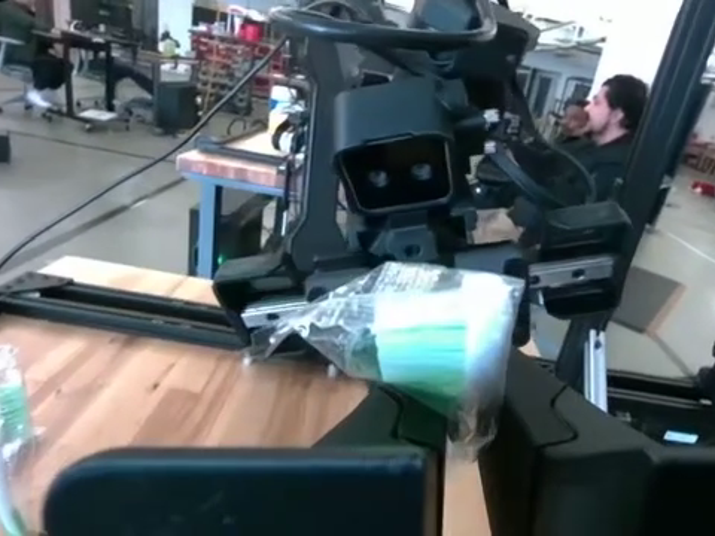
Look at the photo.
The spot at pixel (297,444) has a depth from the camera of 49.7 centimetres.
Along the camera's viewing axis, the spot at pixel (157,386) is 55.5 centimetres out.
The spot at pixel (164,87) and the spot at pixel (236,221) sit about 384.5 centimetres from each other.
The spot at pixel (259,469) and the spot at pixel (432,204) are 18.2 centimetres apart.
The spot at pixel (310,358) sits 64.6 centimetres from the camera.
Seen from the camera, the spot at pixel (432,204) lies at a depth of 20.8 centimetres.
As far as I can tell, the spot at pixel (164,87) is 512.2 centimetres from the camera.
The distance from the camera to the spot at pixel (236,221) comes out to 197.7 centimetres.
